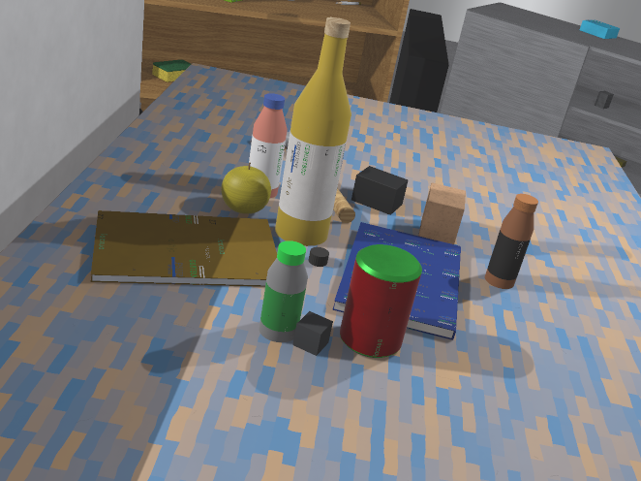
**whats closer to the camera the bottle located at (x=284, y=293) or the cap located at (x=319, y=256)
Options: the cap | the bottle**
the bottle

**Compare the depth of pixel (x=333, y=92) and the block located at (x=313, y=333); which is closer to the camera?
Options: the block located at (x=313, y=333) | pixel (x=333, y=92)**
the block located at (x=313, y=333)

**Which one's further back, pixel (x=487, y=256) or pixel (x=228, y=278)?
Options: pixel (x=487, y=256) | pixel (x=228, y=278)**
pixel (x=487, y=256)

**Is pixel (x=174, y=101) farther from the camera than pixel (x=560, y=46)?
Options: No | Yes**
No

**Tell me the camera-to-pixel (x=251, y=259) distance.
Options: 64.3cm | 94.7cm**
94.7cm

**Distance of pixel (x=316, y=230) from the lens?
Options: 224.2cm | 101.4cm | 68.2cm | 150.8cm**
101.4cm

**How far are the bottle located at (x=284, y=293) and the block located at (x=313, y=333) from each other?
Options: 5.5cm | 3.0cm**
5.5cm

